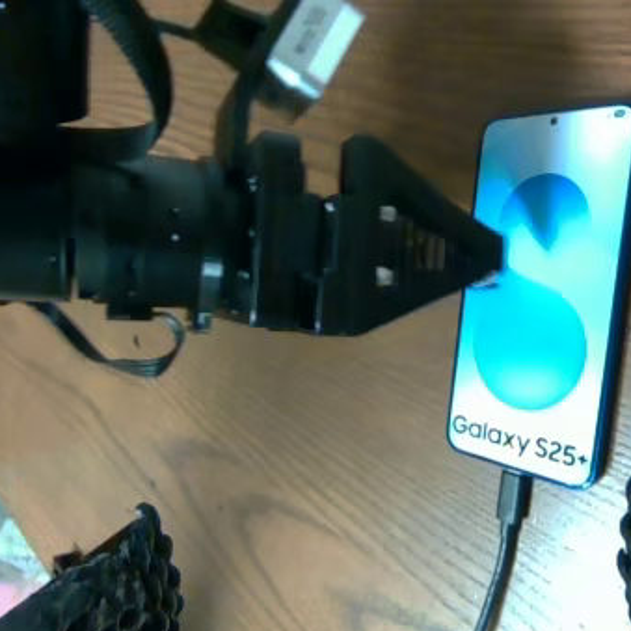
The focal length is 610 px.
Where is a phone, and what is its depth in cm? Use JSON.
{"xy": [563, 159], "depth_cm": 25.1}
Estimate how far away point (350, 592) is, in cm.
34.4
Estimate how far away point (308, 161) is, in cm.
37.2
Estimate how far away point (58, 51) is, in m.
0.170
